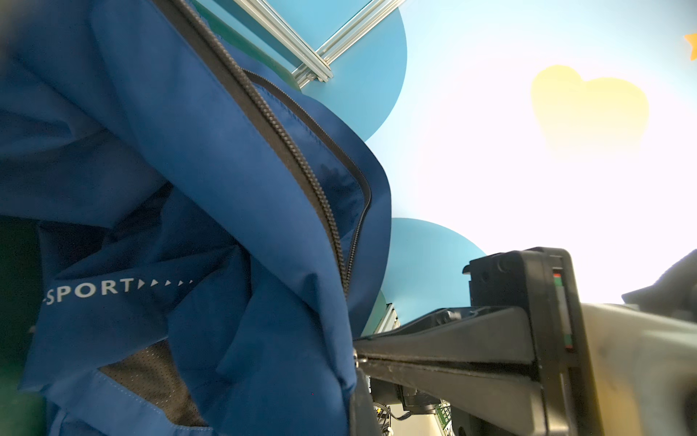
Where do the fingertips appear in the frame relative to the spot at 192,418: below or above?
Above

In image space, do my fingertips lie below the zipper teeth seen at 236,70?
Yes

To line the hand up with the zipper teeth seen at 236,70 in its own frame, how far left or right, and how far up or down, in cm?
3.5 cm left, then 9.9 cm up

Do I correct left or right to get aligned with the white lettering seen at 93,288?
Left

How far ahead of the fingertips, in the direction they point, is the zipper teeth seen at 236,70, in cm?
3.7 cm

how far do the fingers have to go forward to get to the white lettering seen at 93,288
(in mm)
61 mm

